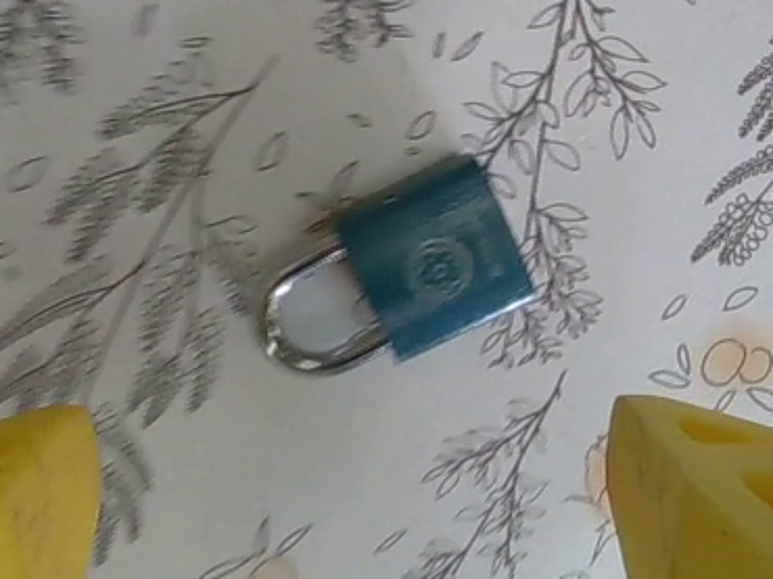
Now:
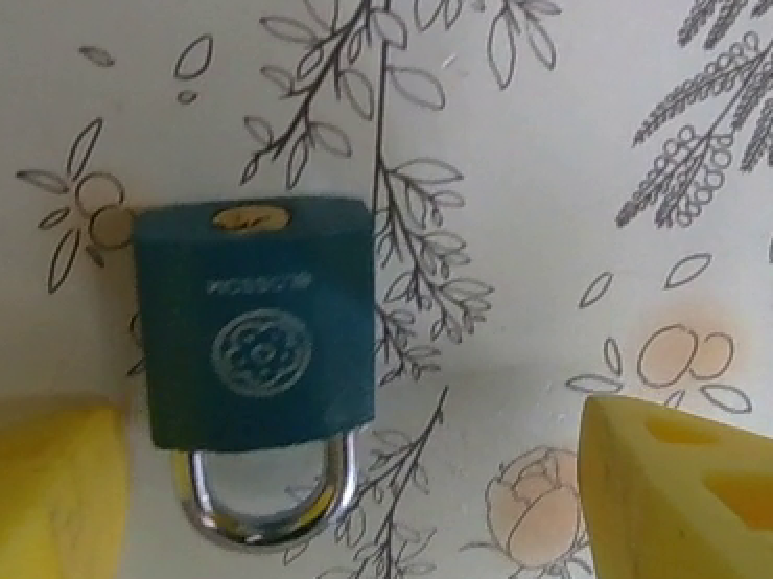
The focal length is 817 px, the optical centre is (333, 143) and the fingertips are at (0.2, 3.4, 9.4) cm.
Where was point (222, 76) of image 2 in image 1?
[437, 138]
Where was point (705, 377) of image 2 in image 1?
[750, 381]
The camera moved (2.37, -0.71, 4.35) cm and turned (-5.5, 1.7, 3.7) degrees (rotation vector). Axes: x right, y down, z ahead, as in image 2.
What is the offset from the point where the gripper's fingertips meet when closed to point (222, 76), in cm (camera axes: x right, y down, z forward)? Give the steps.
Match in image 1: (437, 138)
Lens distortion: small
Corrected for the turn = (437, 138) rotated by (5.5, -1.7, -3.7) degrees = (410, 54)
Parallax in x = 410 - 222 = 188 px
Pixels from centre = 410 - 333 = 77 px
Depth = (focal length * move right - pixels from centre * move ahead) / parallax = (817 * 2.37 - 77 * 4.35) / 188 = (1936.29 - 334.95) / 188 = 1601.34 / 188 = 8.5 cm
Right of the camera = (x - centre x) * depth / focal length = (222 - 333) * 8.5 / 817 = -1.2 cm
Down from the camera = (y - centre y) * depth / focal length = (76 - 143) * 8.5 / 817 = -0.7 cm
From the fingertips = (right, down, depth) - fingertips = (-1.2, -0.7, 8.5) - (0.2, 3.4, 9.4) = (-1.4, -4.1, -0.9) cm
Between the fingers? no
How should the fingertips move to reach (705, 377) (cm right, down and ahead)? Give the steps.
Match in image 1: (750, 381)
Lens distortion: small
Corrected for the turn = (750, 381) rotated by (5.5, -1.7, -3.7) degrees = (723, 270)
Parallax in y = 270 - 377 = -107 px
Pixels from centre = 270 - 143 = 127 px
Depth = (focal length * move down - pixels from centre * move ahead) / parallax = (817 * (-0.71) - 127 * 4.35) / (-107) = (-580.07 - 552.45) / (-107) = -1132.52 / (-107) = 10.6 cm
Right of the camera = (x - centre x) * depth / focal length = (705 - 333) * 10.6 / 817 = 4.8 cm
Down from the camera = (y - centre y) * depth / focal length = (377 - 143) * 10.6 / 817 = 3.0 cm
From the fingertips = (right, down, depth) - fingertips = (4.8, 3.0, 10.6) - (0.2, 3.4, 9.4) = (4.6, -0.4, 1.2) cm
Between the fingers? maybe
